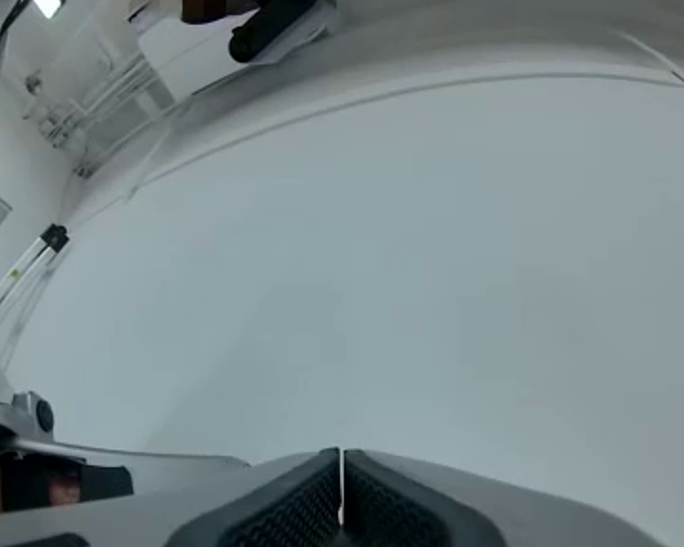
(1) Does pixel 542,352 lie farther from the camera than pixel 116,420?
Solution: no
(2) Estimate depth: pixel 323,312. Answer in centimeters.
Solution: about 47 cm
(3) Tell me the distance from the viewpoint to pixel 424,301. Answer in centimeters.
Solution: about 42 cm
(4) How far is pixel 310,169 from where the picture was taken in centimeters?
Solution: about 75 cm
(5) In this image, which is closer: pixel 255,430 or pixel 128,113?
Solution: pixel 255,430
